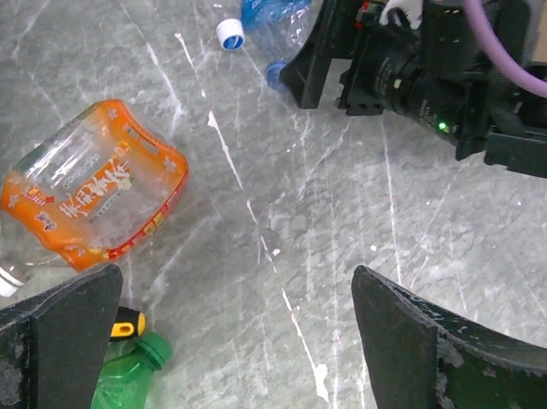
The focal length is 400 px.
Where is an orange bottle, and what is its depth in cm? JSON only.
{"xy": [92, 189], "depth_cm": 35.0}
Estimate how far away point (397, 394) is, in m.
0.103
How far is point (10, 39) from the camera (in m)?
0.430
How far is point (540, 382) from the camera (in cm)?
5.2
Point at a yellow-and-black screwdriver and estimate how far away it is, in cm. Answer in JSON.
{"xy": [130, 319], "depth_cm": 34.1}
